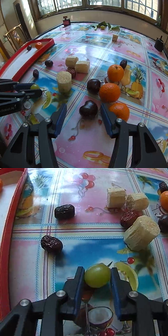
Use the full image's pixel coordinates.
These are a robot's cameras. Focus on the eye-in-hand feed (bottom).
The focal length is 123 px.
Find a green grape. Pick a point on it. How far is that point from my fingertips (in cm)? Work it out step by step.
Where the fingertips would meet: pixel (97, 270), depth ≈ 13.1 cm
Green grape: pixel (97, 278), depth ≈ 10.7 cm
Forward = object depth - fingertip depth = 10.7 - 13.1 = -2.4 cm
Right of the fingertips ≈ 0.0 cm
Down from the fingertips ≈ 0.1 cm
Total distance = √(forward² + right² + down²) = √((-2.4)² + 0.0² + 0.1²) = 2.4 cm
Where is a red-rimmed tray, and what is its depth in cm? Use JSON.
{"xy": [5, 234], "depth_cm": 10.2}
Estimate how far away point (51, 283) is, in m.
0.115
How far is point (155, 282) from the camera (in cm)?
13.1
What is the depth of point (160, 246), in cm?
15.6
